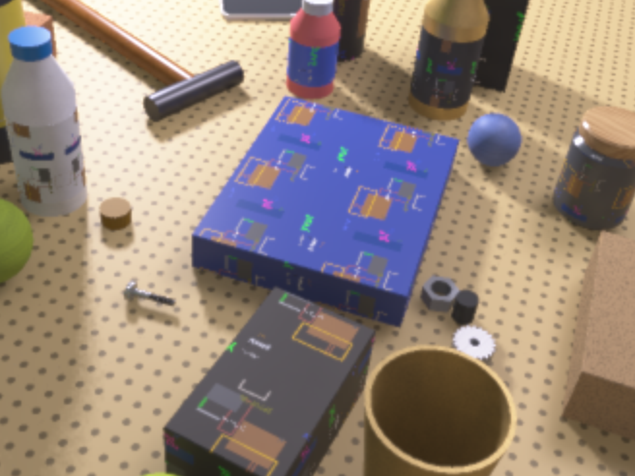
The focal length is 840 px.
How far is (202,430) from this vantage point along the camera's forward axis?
1.617 ft

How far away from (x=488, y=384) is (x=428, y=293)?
185mm

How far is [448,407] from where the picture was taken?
509 mm

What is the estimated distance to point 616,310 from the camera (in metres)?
0.61

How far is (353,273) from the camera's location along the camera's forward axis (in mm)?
637

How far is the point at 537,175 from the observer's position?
0.81 meters

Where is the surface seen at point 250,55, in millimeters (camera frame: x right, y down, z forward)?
(-74, -204, 927)

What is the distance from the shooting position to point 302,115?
2.579 feet

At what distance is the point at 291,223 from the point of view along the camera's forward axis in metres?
0.67

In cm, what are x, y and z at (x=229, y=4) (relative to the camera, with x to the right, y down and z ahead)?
(-10.5, -28.0, 99.2)

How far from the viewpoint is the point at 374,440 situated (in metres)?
0.45

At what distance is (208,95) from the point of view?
0.84 m

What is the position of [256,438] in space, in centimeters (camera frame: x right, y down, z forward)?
(-3.5, 11.6, 49.2)
